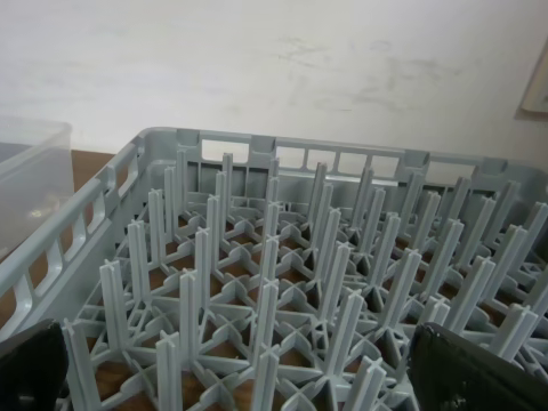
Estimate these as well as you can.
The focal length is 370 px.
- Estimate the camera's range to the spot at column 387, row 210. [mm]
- Around 492 mm.
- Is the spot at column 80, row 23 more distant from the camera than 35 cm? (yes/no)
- Yes.
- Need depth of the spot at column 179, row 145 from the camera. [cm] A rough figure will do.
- Around 45 cm.
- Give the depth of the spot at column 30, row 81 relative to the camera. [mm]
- Around 565 mm.
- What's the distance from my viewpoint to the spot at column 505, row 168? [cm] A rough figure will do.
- Around 48 cm.
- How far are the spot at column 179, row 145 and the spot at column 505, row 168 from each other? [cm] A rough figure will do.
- Around 40 cm.
